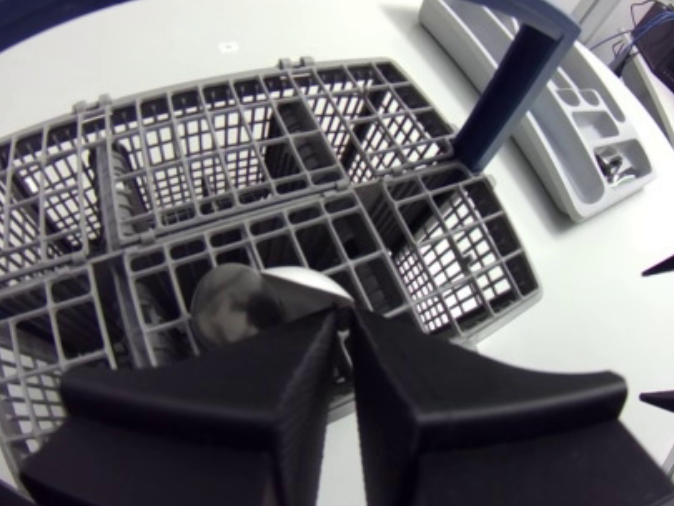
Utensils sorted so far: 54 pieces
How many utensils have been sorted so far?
So far, 54 pieces have been sorted.
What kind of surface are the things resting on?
A plain white tabletop
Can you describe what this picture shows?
Black gripper fingers hold a shiny metal utensil over a grey gridded basket with a dark blue handle, with a grey compartment tray nearby on a white surface.
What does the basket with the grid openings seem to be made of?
It seems to be made of plastic.
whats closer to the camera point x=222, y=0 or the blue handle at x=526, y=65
blue handle at x=526, y=65
